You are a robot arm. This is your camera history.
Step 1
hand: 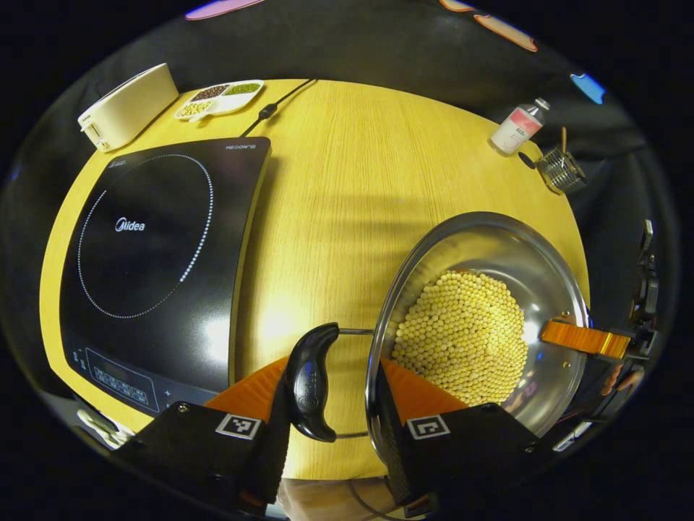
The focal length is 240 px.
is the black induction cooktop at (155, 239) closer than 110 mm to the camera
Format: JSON {"result": false}
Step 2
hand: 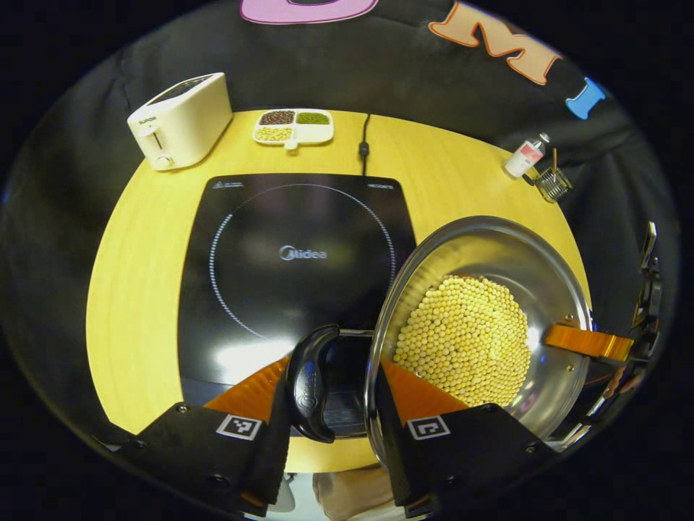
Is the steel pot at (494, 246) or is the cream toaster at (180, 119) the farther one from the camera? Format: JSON {"result": "cream toaster"}
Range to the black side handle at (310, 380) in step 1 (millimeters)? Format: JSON {"result_mm": 99}
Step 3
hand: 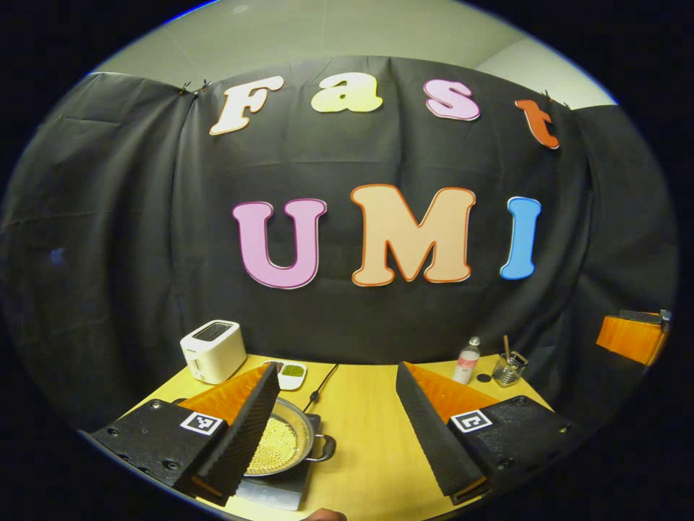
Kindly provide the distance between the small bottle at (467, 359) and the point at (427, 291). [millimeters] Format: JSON {"result_mm": 250}
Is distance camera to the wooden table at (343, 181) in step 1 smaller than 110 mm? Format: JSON {"result": false}
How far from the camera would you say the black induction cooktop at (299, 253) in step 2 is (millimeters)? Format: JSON {"result_mm": 234}
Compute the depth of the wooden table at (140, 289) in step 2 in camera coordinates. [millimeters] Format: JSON {"result_mm": 219}
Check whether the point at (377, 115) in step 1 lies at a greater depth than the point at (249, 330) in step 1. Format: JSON {"result": true}
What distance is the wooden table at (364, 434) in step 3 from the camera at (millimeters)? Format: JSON {"result_mm": 381}
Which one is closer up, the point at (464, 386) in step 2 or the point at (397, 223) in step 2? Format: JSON {"result": "point at (464, 386) in step 2"}
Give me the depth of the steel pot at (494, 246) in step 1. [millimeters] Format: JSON {"result_mm": 176}
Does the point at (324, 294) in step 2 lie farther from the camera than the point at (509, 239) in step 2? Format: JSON {"result": true}
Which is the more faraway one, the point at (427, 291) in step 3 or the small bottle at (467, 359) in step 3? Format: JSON {"result": "point at (427, 291) in step 3"}
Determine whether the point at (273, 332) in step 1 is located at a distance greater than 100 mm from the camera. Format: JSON {"result": true}
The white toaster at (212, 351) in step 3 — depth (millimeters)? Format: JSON {"result_mm": 506}
